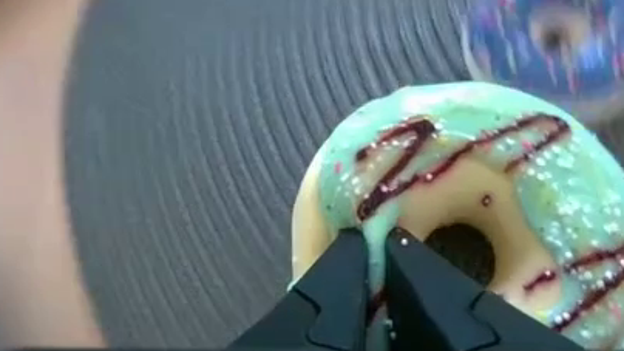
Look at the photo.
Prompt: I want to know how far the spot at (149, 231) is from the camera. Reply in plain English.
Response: The spot at (149, 231) lies at roughly 0.151 metres from the camera.

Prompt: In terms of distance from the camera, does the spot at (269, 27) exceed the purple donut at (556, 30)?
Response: Yes.

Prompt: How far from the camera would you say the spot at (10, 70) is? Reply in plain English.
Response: The spot at (10, 70) has a depth from the camera of 0.189 metres.

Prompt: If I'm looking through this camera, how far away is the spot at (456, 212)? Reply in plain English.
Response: From the viewpoint of this photo, the spot at (456, 212) is 0.111 metres away.

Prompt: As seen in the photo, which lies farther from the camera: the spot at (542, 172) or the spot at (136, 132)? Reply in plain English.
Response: Checking the spot at (542, 172) against the spot at (136, 132), the farther from the camera turns out to be the spot at (136, 132).

